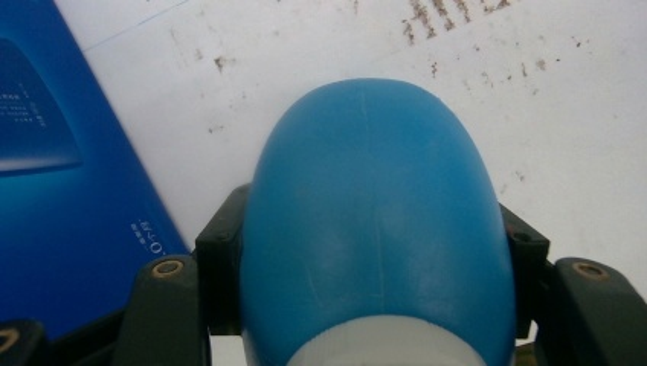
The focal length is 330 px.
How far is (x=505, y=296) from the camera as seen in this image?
0.07 metres

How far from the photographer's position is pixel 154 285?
2.55 inches

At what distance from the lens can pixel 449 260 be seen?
0.07m

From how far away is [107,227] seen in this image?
17.6cm

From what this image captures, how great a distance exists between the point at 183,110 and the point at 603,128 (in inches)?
10.44

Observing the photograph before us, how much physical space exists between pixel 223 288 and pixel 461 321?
0.169ft

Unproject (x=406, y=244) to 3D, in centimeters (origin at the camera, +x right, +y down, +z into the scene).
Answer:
(1.7, 1.3, 6.7)

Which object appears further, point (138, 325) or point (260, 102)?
point (260, 102)

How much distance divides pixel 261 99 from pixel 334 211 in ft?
0.51

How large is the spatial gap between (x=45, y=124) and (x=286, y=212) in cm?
16.0

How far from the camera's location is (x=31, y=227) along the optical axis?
0.14 metres

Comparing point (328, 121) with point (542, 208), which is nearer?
point (328, 121)

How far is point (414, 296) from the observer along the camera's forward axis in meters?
0.06

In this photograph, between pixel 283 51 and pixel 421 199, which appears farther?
pixel 283 51

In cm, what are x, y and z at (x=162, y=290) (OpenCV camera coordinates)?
(-3.1, 2.1, 6.4)

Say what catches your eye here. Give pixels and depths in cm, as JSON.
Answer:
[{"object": "bottle", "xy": [374, 221], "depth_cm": 7.0}, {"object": "box", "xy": [69, 189], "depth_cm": 16.3}]

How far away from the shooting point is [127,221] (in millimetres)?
190

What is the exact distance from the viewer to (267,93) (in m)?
0.21
